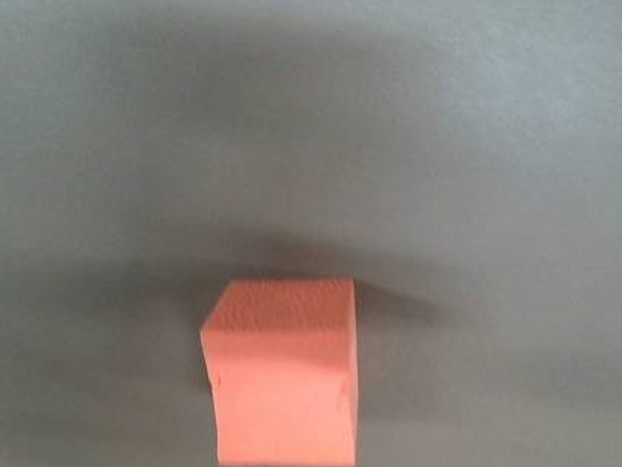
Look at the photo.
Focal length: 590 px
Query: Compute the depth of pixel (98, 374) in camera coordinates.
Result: About 31.1 centimeters from the camera.
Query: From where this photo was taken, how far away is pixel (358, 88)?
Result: Its depth is about 25.5 centimeters.
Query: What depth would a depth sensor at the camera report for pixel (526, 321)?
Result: Its depth is about 27.5 centimeters.
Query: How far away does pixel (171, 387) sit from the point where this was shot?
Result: Its depth is about 30.8 centimeters.
